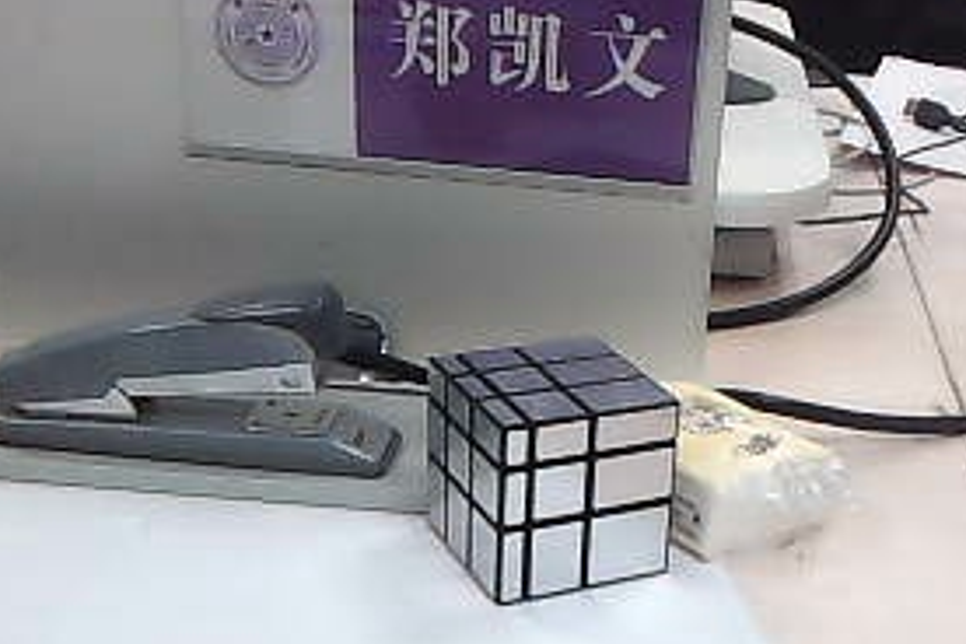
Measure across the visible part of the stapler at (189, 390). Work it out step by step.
True size: about 5.1 cm
Edges: (184, 459), (197, 305)
Size in the image = sqrt((197 - 184)^2 + (459 - 305)^2) = 155 px
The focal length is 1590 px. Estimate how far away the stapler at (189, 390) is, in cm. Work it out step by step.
Depth = focal length * true size / size in the image = 1590 * 5.1 / 155 = 52.3 cm
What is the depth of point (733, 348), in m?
0.67
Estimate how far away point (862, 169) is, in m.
0.92
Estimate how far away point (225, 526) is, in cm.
50.2
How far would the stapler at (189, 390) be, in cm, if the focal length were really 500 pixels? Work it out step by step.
Depth = focal length * true size / size in the image = 500 * 5.1 / 155 = 16.5 cm
